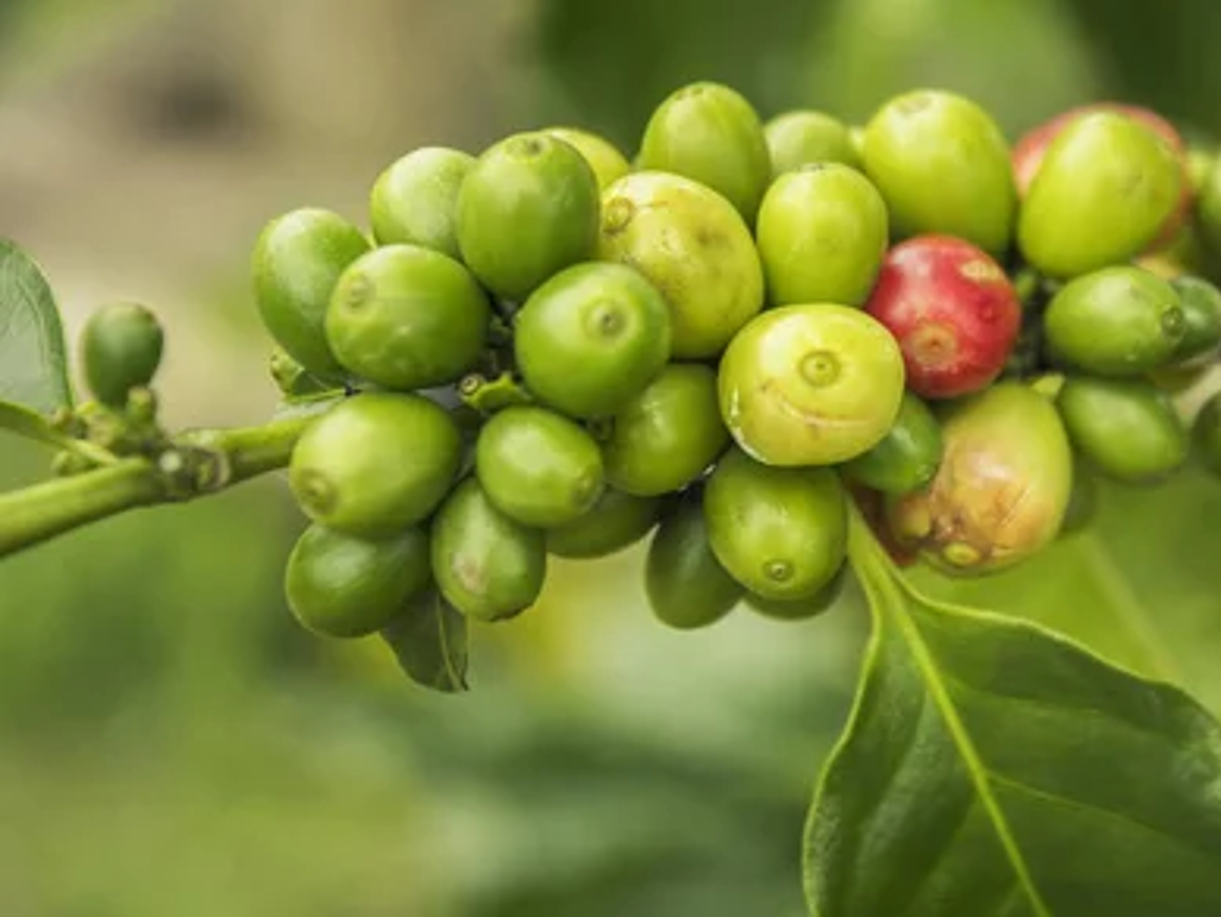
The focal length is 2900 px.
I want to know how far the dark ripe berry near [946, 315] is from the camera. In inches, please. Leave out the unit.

8.9

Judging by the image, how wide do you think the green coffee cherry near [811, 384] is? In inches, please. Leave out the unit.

0.5

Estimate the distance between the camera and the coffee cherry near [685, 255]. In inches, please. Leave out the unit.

8.5

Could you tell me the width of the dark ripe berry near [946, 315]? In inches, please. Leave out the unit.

0.5

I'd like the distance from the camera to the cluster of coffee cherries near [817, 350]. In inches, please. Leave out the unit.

8.4

